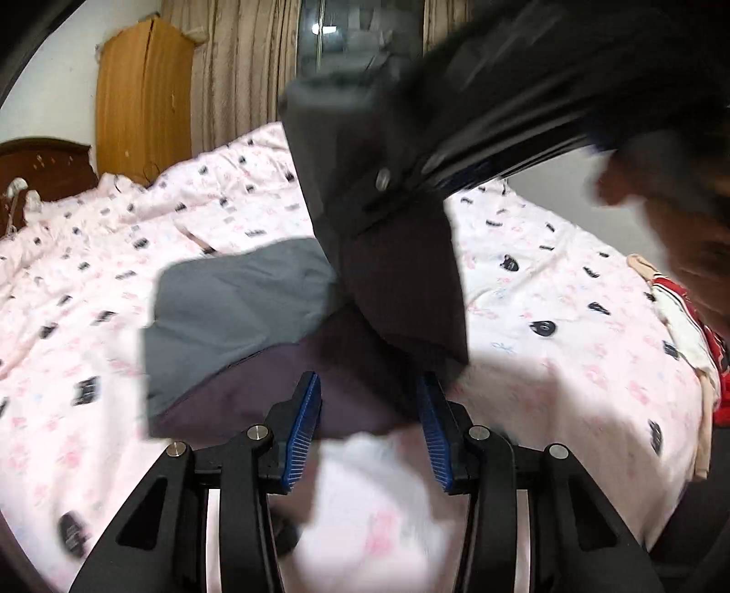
The surface at (240, 105) appears at a camera distance of 144.8 centimeters.
Of the surface at (239, 223) and the surface at (504, 315), the camera is closer to the surface at (504, 315).
The distance from the camera to the surface at (274, 322) comes out to 17.2 centimeters.
Taking depth into account, the surface at (504, 315) and the surface at (240, 105) are 214.0 centimeters apart.
